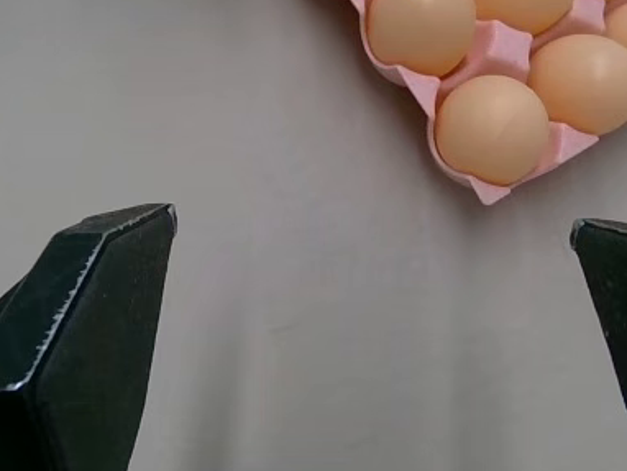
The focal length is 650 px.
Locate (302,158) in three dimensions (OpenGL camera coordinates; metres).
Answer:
(-0.004, 0.029, -0.239)

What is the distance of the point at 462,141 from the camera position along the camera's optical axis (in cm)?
21.6

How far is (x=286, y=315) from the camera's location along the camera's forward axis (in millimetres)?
214

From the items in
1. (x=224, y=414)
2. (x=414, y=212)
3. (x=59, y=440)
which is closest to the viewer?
(x=59, y=440)

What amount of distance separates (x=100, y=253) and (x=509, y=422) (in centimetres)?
18.0

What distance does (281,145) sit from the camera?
23.9 cm

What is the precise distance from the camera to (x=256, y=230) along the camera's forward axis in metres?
0.223

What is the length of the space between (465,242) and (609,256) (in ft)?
0.494

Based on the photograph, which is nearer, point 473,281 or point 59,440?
point 59,440

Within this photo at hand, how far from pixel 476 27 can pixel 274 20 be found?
0.267ft

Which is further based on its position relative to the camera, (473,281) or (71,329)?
(473,281)

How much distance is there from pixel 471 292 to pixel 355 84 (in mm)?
95

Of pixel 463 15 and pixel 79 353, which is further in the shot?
pixel 463 15

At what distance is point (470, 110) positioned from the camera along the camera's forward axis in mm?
216

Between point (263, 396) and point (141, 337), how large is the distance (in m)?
0.120

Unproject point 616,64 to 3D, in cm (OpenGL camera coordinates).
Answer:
(11.1, 6.2, -22.9)

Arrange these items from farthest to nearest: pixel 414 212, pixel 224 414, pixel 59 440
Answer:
1. pixel 414 212
2. pixel 224 414
3. pixel 59 440

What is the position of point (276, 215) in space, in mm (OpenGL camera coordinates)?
(-13, 7, -227)

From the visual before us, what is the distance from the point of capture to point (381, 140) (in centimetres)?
25.1

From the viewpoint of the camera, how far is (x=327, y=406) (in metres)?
0.207

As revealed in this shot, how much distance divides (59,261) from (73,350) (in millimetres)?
11

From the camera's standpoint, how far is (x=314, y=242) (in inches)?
8.94

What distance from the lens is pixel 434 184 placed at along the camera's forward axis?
0.249m
